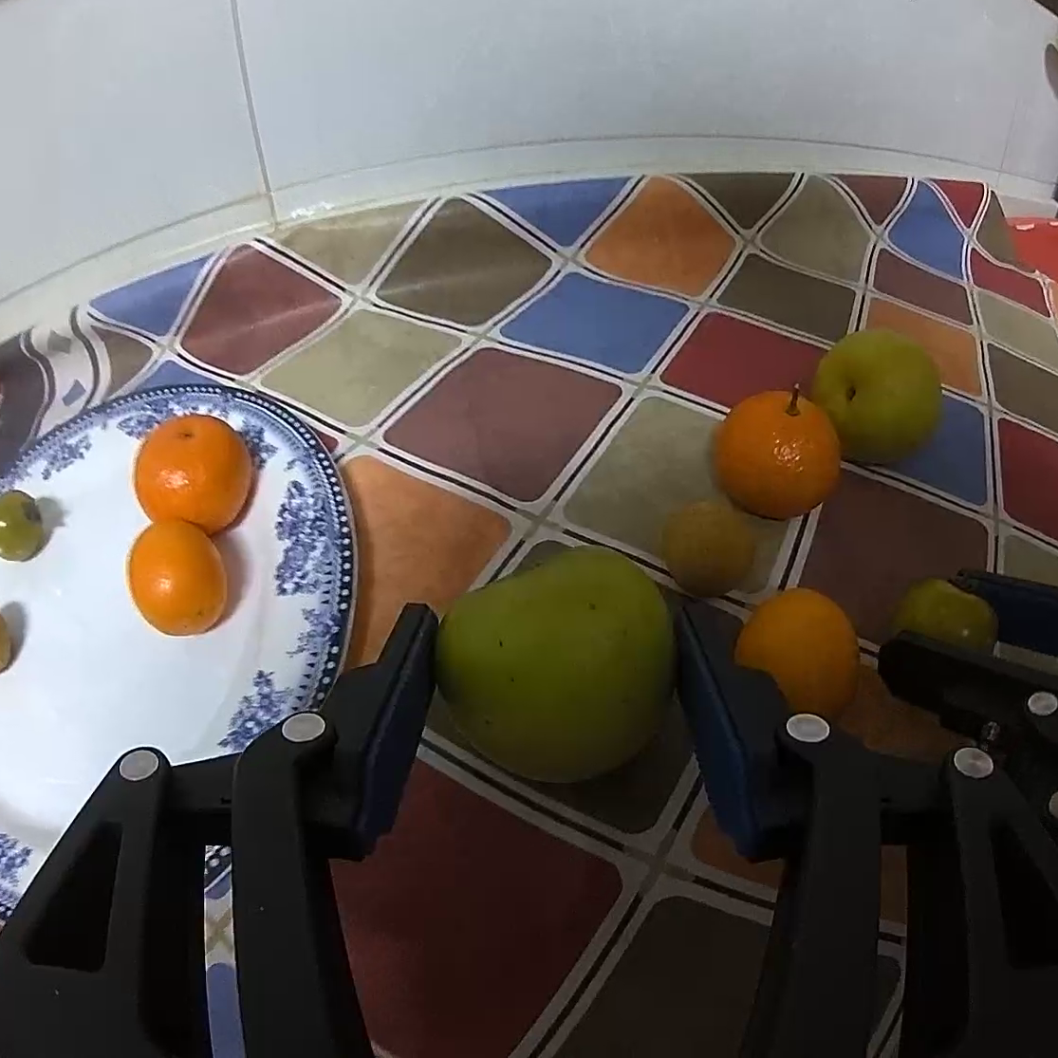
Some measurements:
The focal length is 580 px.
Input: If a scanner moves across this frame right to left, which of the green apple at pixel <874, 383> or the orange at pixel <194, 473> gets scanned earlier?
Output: the green apple
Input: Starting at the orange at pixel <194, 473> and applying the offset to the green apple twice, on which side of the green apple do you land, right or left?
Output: right
